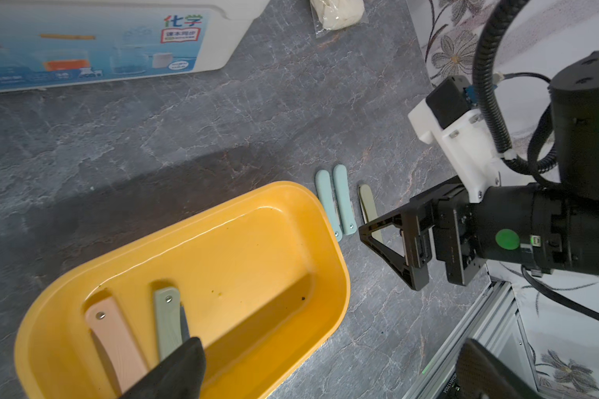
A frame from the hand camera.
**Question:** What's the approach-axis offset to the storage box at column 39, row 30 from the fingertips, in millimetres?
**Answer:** 124 millimetres.

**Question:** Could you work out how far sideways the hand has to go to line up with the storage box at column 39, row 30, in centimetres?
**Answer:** 17.4 centimetres left.

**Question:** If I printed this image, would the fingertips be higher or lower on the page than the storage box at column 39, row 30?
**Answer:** Lower.

